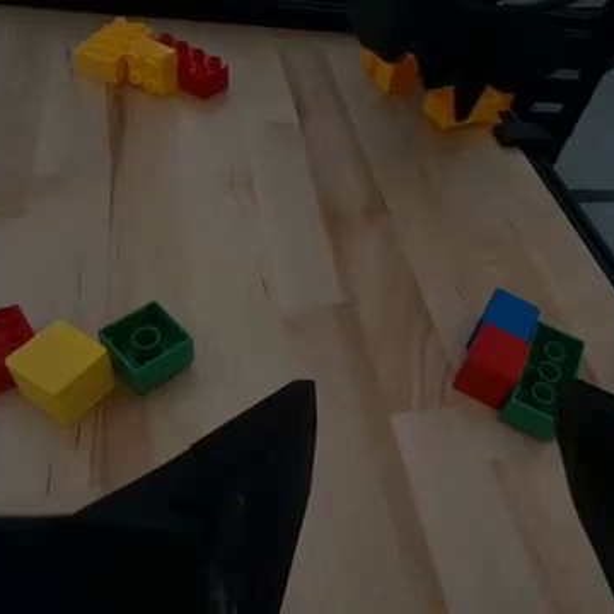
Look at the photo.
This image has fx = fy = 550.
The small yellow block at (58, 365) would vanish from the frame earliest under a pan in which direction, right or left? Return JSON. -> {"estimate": "right"}
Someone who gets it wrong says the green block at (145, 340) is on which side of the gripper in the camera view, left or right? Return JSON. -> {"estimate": "right"}
